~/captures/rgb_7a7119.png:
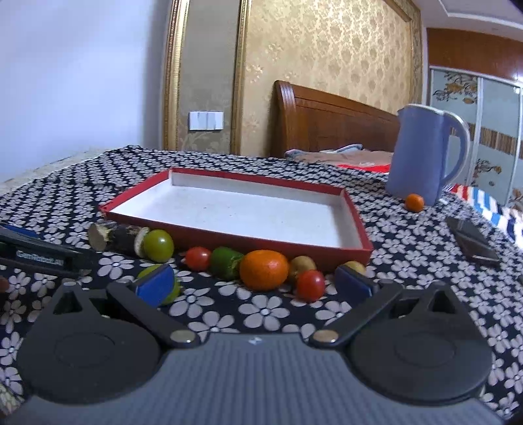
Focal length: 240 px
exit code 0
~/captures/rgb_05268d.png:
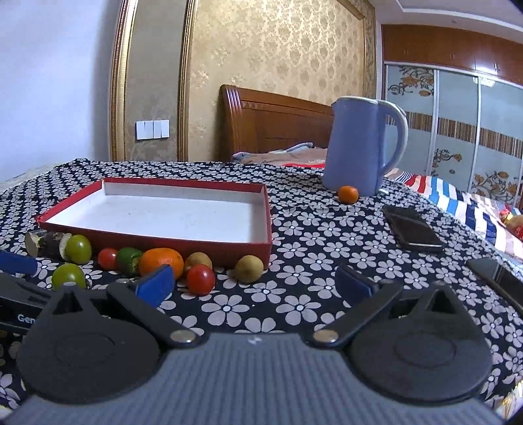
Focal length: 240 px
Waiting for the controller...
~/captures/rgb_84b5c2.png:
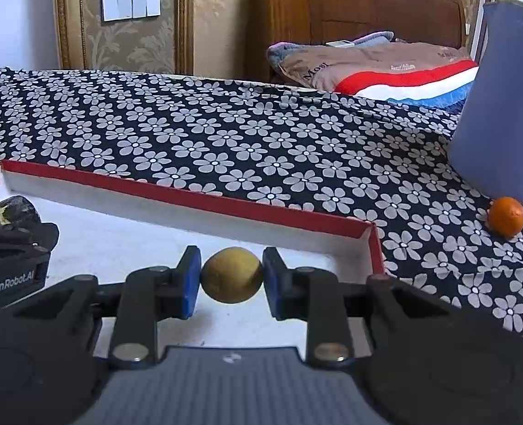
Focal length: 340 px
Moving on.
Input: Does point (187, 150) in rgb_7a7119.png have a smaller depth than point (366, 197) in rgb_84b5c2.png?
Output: no
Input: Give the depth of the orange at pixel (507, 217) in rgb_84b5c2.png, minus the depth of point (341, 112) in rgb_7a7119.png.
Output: -1.291 metres
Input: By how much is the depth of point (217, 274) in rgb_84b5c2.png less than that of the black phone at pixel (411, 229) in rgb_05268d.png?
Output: 0.211 metres
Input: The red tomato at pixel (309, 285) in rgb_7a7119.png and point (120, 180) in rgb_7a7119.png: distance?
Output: 0.467 metres
